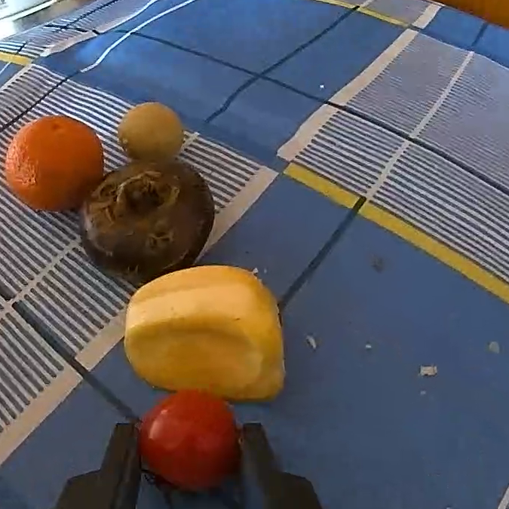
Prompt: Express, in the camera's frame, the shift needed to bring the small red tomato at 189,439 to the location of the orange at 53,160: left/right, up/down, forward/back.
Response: 2 inches to the left / 3 inches up / 2 inches forward

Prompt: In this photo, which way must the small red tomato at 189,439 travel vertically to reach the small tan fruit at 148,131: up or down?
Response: up

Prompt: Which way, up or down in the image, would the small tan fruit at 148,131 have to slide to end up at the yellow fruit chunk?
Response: down

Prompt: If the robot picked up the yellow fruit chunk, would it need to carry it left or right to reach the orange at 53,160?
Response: left

